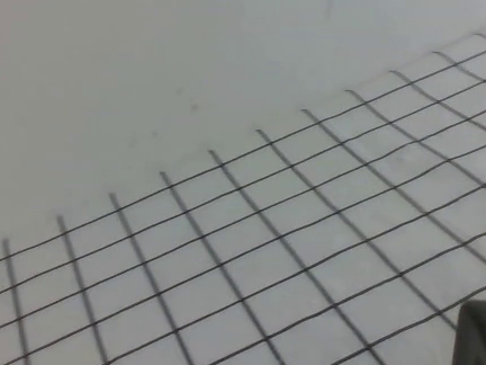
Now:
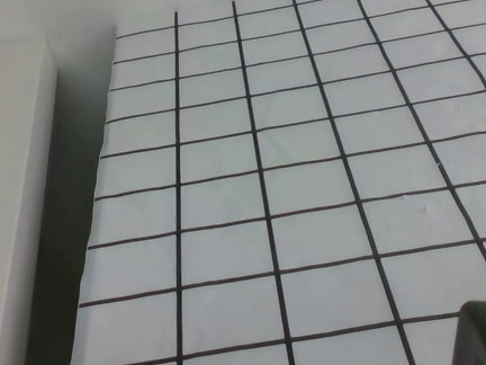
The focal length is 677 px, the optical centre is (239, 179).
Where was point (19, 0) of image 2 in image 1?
out of view
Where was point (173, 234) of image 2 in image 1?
out of view
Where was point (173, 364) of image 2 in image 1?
out of view
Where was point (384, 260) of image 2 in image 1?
out of view
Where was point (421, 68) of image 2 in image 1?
[244, 256]
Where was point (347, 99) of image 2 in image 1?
[186, 306]
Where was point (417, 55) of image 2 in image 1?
[238, 244]
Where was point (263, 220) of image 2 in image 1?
out of view
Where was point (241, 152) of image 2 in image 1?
out of view
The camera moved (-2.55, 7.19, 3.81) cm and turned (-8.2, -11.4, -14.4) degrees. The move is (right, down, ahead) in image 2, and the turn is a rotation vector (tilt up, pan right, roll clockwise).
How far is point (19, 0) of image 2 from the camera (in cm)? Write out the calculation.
Match in image 1: out of view, so can't triangulate
Depth ~ 57.7 cm
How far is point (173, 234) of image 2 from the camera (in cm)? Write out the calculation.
Match in image 1: out of view, so can't triangulate
Depth ~ 37.0 cm
